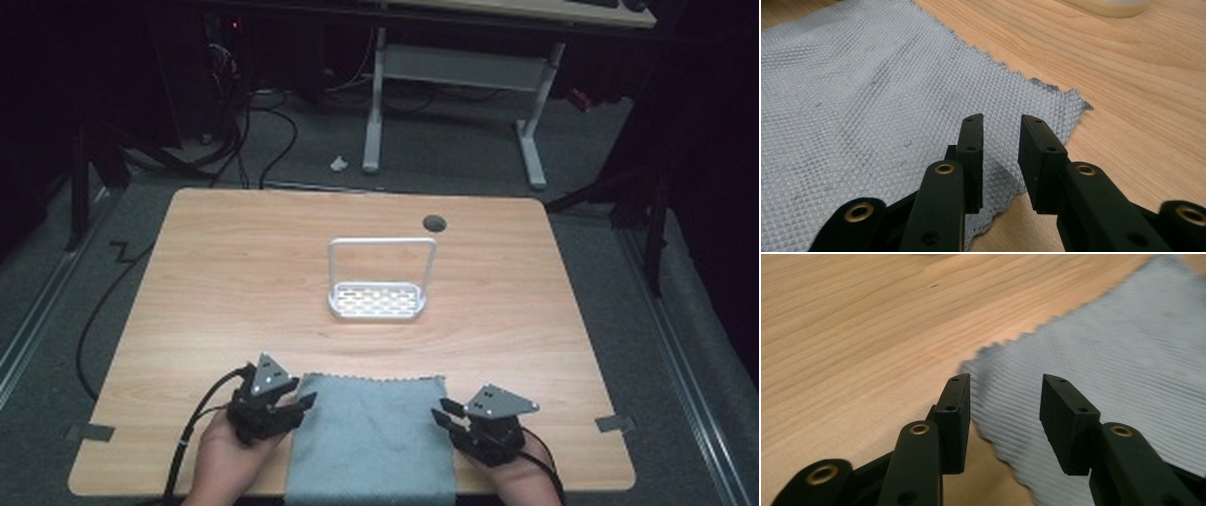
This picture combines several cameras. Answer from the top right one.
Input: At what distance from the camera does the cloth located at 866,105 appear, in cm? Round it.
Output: 15 cm
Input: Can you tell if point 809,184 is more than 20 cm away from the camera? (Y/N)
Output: N
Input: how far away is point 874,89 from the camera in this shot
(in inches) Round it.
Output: 6 in
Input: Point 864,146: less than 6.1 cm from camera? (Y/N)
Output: N
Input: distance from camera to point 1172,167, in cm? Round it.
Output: 12 cm
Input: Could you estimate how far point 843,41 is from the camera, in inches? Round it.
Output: 7 in
